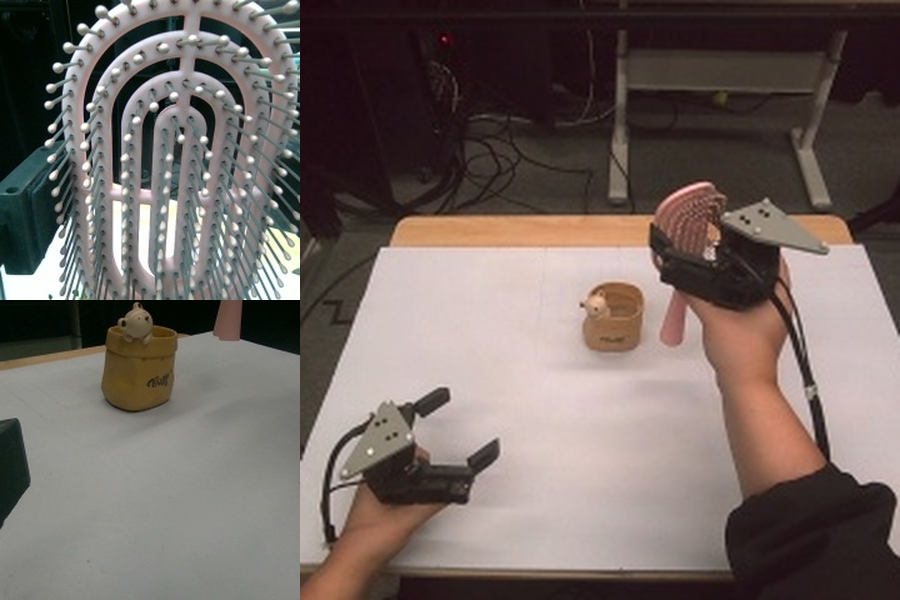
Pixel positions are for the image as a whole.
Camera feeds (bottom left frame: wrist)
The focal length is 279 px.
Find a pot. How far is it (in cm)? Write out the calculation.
Pixel: (138, 368)
Edge pixels: (104, 365), (173, 371)
Size in pixels = √((173 - 104)² + (371 - 365)²) = 69 px
Physical size ≈ 7.6 cm
Distance = focal length · physical size / size in pixels = 279 · 7.6 / 69 = 30.7 cm
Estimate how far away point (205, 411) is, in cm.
32.7
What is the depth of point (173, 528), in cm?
18.0
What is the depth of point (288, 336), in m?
0.665
